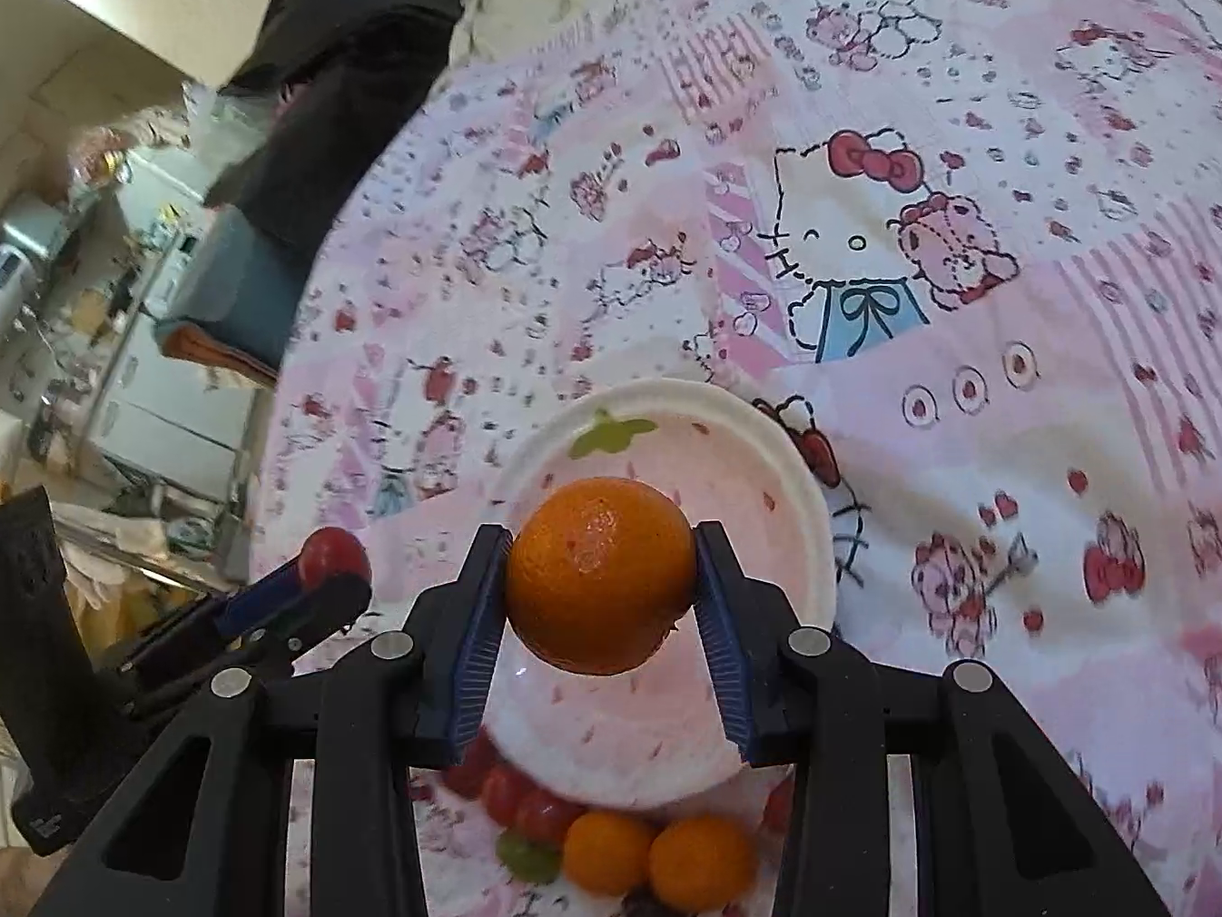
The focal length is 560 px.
- Should the tomato at pixel 333,553 be slid right or left to be centred horizontally, assuming the camera doesn't move? Return JSON.
- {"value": "right"}
- which way does the orange at pixel 602,572 need to move to get to the tomato at pixel 333,553? left or right? Return JSON.
- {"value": "left"}
- Is the width of the orange at pixel 602,572 over 0.61 inches? Return JSON.
- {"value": true}
- i need to know: does the tomato at pixel 333,553 go farther from the camera or closer to the camera when it's moved to the orange at pixel 602,572? Return JSON.
- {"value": "closer"}
